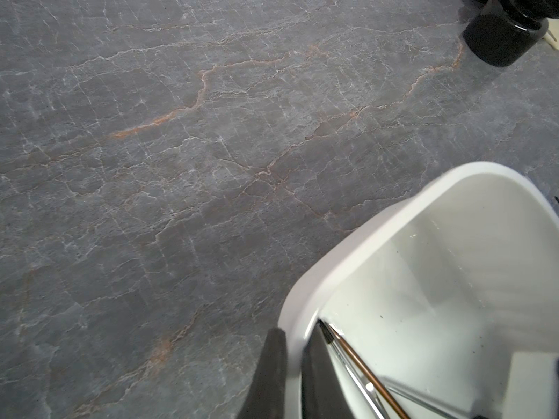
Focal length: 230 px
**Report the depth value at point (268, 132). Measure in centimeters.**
approx. 23.1 centimeters

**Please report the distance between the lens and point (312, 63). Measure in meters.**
approx. 0.275 meters

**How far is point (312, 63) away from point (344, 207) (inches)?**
approx. 6.8 inches

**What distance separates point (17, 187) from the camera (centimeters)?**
approx. 17.7 centimeters

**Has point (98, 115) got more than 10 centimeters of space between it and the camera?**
yes

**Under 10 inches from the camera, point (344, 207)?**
yes

